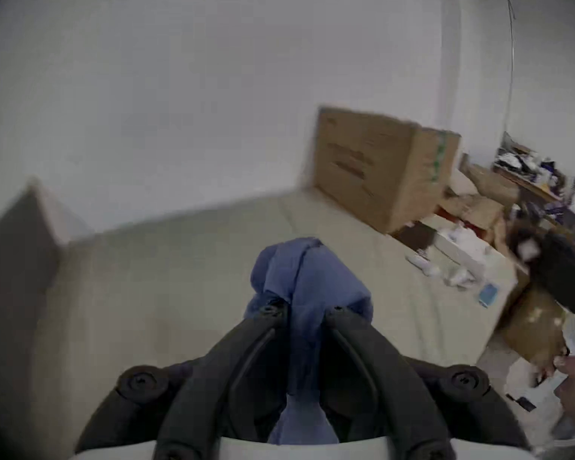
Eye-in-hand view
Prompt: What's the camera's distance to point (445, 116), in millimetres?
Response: approximately 1630 mm

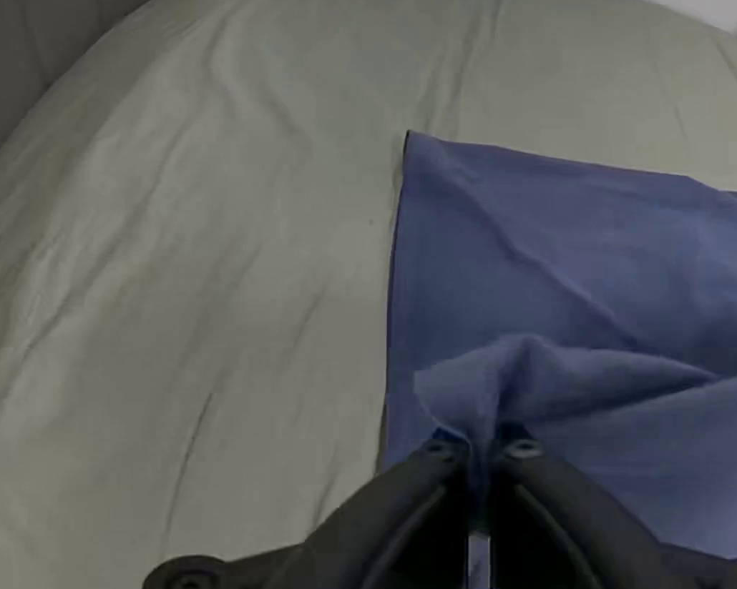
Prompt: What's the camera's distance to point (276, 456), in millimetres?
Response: approximately 220 mm

